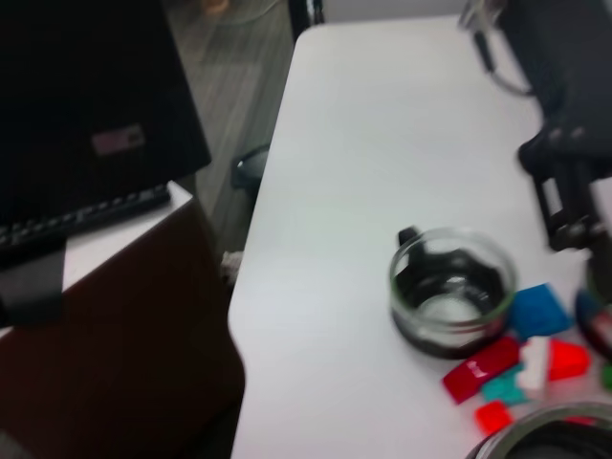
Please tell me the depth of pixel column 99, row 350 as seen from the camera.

29.6 in.

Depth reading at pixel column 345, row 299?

15.4 in.

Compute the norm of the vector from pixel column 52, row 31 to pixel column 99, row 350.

16.5 in.

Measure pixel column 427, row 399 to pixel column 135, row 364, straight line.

22.8 in.

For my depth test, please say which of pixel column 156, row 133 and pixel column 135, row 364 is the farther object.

Pixel column 135, row 364.

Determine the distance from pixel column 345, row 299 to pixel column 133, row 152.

12.7 in.

